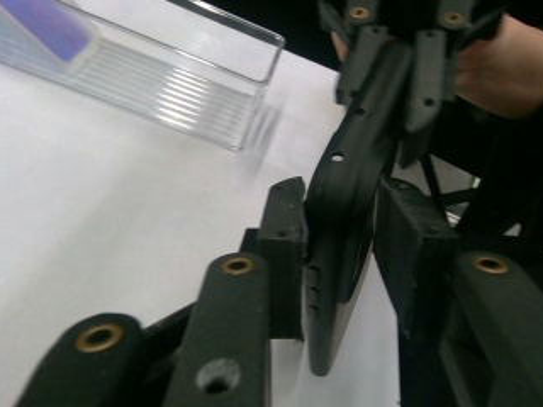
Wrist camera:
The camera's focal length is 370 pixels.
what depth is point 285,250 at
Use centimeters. 7.8 cm
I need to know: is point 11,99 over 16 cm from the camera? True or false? true
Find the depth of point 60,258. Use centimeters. 22.9 cm
